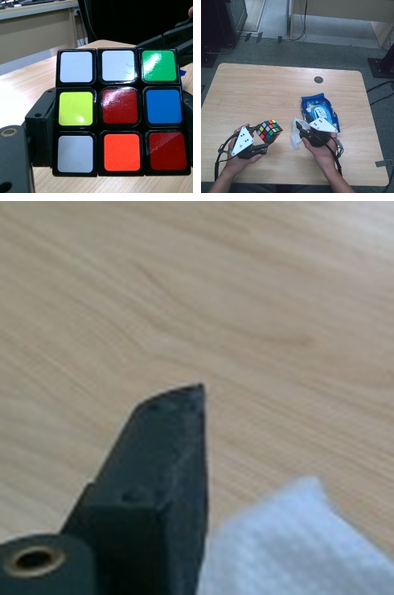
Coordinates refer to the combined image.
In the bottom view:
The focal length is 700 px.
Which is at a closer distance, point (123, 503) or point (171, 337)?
point (123, 503)

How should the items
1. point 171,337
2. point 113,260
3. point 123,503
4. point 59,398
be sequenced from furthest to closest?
point 113,260
point 171,337
point 59,398
point 123,503

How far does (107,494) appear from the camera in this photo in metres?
0.074

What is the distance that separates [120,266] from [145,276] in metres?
0.015

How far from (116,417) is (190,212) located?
157 mm

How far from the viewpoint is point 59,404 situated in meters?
0.264

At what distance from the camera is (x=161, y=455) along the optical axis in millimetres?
81

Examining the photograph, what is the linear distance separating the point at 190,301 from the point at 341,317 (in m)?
0.067

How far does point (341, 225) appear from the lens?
0.361 metres

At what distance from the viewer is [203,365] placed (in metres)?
0.278

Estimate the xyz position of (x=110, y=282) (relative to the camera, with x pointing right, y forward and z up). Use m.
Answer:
(-0.038, 0.324, 0.052)

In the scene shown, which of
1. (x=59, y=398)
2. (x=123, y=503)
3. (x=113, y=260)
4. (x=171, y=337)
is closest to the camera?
(x=123, y=503)

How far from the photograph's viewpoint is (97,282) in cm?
32.4

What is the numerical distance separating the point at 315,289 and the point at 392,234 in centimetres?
6.8

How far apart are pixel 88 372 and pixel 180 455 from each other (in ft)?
0.657

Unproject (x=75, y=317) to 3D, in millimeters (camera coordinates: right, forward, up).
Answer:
(-50, 305, 34)

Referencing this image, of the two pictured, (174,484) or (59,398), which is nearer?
(174,484)

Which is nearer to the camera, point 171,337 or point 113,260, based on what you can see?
point 171,337

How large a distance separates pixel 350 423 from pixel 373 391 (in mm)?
21

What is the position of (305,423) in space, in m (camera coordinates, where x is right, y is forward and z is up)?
(0.040, 0.252, -0.009)

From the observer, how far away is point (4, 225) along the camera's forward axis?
36.5 cm

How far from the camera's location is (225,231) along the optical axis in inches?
14.03

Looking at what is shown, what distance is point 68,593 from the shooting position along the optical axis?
0.064 m
